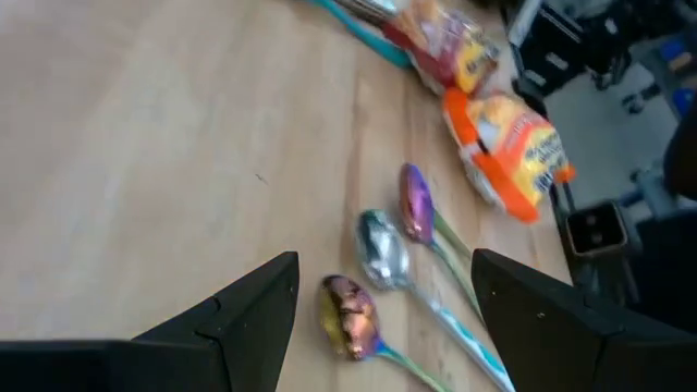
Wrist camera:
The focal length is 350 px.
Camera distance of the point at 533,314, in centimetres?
Roughly 7.6 centimetres.

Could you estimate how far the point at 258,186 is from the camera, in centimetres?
Its depth is about 19.7 centimetres.

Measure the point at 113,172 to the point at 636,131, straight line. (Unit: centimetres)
Approximately 356.4 centimetres.

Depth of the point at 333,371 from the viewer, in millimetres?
174 millimetres from the camera.

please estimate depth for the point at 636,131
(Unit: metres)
2.768 metres from the camera.

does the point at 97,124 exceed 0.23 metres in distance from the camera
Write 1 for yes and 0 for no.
0

